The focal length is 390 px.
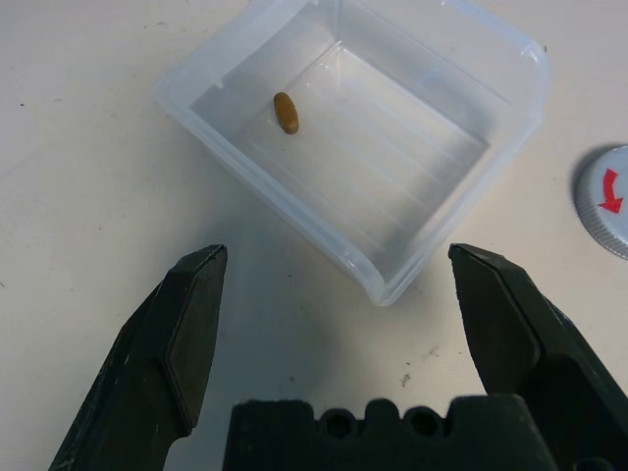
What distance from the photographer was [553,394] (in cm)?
7.5

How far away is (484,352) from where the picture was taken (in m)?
0.097

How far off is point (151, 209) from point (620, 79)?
0.226 m

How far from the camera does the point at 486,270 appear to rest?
0.098 metres

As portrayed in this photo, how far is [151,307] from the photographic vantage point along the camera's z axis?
95mm

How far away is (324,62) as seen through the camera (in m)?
0.190

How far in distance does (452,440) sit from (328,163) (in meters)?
0.130

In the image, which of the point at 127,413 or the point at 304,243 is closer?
the point at 127,413

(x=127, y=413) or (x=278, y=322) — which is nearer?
(x=127, y=413)

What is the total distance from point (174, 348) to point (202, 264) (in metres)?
0.032

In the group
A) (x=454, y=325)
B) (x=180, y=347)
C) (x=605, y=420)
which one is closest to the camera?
(x=605, y=420)

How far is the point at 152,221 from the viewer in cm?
17.0

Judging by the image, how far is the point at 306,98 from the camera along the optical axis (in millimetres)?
183

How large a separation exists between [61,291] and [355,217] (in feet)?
0.422

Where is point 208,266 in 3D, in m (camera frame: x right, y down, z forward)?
(-0.030, 0.009, 0.116)

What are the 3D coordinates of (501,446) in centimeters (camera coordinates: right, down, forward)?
(2.8, 3.0, 5.4)

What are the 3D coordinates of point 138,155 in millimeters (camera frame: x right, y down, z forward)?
(-80, -38, 182)

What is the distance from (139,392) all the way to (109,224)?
11.4 cm

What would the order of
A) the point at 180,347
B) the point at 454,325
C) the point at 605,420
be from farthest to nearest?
the point at 454,325 > the point at 180,347 > the point at 605,420

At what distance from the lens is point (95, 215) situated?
6.80 inches

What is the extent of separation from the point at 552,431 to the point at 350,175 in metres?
0.118

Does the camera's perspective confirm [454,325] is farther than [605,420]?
Yes

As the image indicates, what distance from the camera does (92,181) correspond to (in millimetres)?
179
